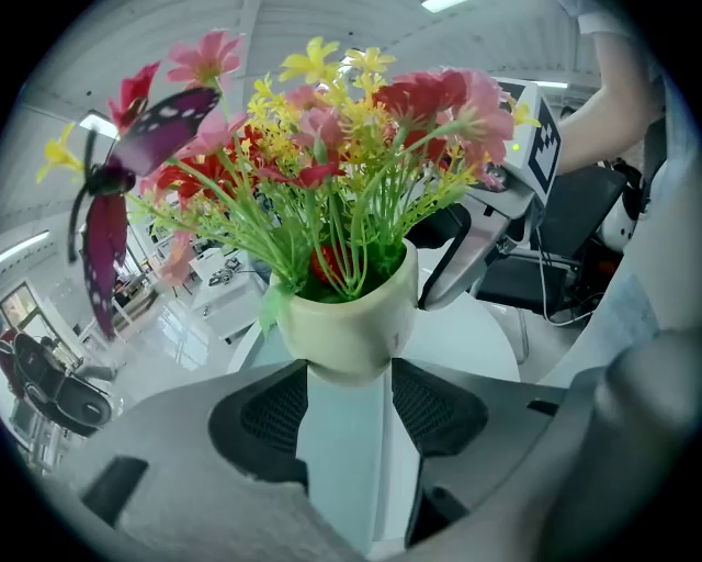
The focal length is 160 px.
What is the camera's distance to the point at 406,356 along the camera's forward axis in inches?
8.82

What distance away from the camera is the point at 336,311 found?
7.6cm

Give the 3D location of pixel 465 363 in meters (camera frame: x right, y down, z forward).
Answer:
(0.163, 0.120, 0.195)

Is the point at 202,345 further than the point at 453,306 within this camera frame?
Yes

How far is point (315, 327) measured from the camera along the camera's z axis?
82mm

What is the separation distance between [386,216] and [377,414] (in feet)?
0.706

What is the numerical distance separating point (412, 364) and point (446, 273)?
6.6 cm

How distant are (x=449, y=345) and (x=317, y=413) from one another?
0.700 feet

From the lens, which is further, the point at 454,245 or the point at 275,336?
the point at 275,336

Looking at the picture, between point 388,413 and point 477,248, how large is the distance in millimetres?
201

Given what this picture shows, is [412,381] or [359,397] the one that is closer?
[412,381]

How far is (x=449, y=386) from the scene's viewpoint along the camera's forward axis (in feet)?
0.171

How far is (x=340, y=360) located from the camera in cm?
9.1

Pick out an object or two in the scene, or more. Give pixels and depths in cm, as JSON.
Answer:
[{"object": "pot", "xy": [349, 324], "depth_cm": 7.8}]

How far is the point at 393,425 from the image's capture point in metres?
0.155

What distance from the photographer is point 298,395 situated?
80mm

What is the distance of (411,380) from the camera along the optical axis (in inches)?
2.83

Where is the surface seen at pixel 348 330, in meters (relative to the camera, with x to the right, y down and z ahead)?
(-0.002, 0.025, 0.080)
